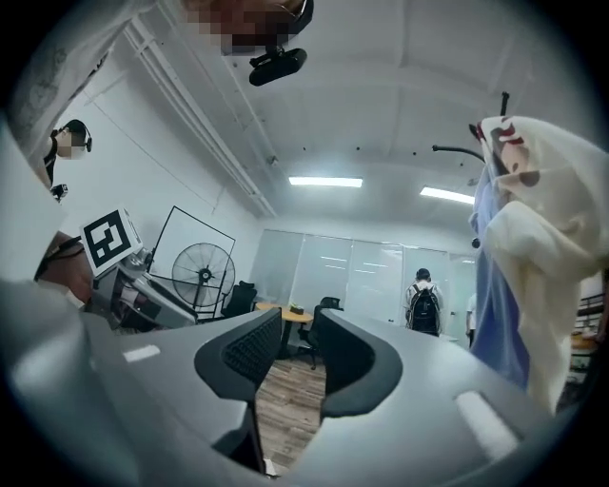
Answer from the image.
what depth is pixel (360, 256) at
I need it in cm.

277.6

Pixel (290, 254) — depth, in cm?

314.0

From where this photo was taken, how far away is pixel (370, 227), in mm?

2919

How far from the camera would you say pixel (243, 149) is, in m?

2.443

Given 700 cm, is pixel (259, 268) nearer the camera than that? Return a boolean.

True

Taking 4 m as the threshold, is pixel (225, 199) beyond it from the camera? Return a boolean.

False

